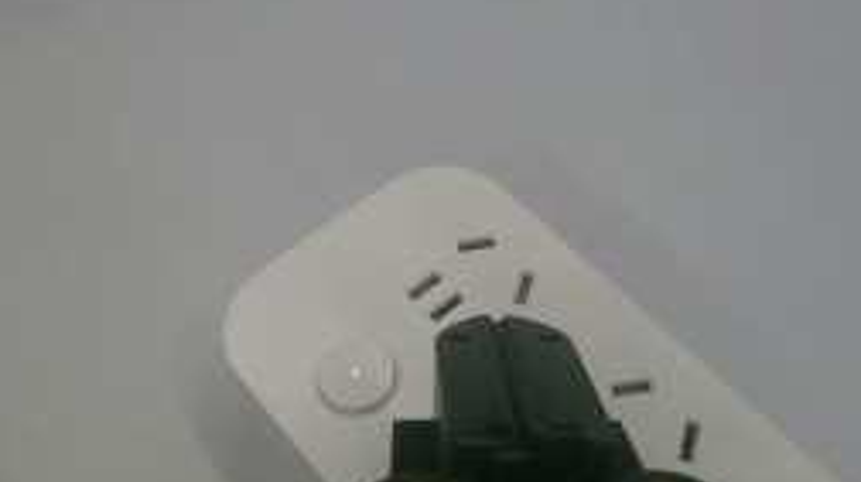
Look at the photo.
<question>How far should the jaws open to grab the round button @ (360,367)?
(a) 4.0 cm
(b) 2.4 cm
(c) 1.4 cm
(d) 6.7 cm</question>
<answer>c</answer>
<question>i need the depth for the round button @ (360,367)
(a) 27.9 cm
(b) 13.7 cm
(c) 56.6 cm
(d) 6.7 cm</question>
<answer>b</answer>
